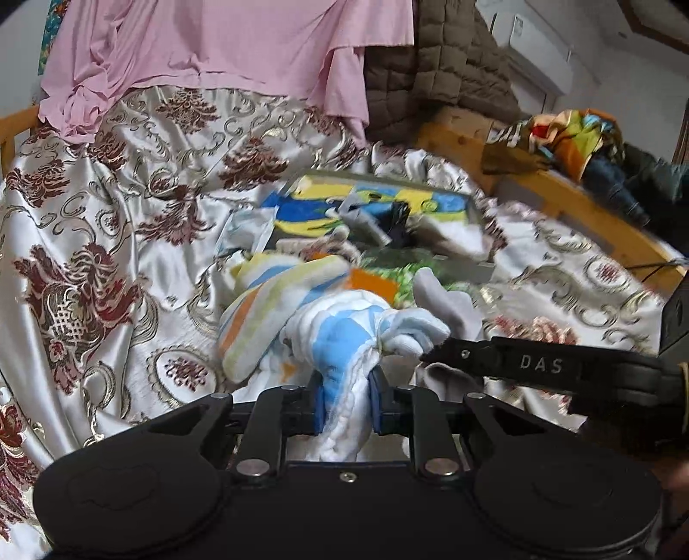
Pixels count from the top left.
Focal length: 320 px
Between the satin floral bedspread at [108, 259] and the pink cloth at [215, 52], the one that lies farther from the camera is the pink cloth.
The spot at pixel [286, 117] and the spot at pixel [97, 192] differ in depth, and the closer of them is the spot at pixel [97, 192].
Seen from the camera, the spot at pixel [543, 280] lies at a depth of 0.46 m.
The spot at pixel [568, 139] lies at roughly 0.53 m from the camera.
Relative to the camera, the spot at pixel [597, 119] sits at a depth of 0.51 m.
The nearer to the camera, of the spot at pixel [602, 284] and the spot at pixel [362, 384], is the spot at pixel [362, 384].
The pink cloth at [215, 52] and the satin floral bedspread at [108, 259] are 0.89 m apart.
